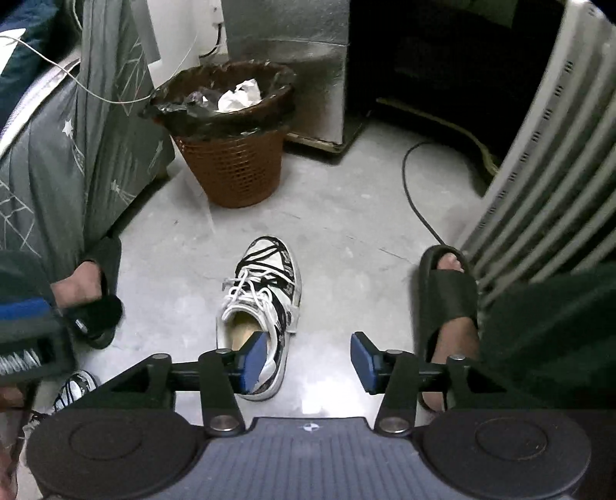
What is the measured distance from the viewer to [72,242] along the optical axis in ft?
1.398

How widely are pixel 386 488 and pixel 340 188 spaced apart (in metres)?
0.652

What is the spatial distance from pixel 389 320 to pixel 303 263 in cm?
19.2

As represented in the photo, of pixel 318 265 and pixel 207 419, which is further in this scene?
pixel 318 265

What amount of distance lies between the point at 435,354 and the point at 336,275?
0.231 m

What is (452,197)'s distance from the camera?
2.077 feet

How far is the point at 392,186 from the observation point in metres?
0.647

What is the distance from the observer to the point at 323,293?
1.689ft

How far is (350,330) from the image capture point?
1.573 ft

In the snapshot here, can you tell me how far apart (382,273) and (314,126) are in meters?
0.373

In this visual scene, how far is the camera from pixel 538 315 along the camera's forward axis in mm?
195

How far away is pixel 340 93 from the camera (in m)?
0.503

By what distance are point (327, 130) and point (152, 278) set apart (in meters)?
0.507

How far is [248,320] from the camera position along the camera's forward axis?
1.500 feet

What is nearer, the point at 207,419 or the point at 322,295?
the point at 207,419

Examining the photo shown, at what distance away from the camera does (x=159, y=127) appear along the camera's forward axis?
536 millimetres

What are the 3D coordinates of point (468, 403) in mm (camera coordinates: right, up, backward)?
(41, -33, -59)

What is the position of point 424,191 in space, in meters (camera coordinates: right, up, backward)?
(0.286, 0.197, -0.641)

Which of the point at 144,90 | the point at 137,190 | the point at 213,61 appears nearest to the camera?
the point at 144,90

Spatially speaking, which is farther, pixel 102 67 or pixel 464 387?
pixel 102 67

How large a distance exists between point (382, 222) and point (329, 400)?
14.82 inches

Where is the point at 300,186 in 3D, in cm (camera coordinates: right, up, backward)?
(-1.7, 20.0, -64.7)

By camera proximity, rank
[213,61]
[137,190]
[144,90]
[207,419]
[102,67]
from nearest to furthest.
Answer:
1. [207,419]
2. [102,67]
3. [144,90]
4. [137,190]
5. [213,61]
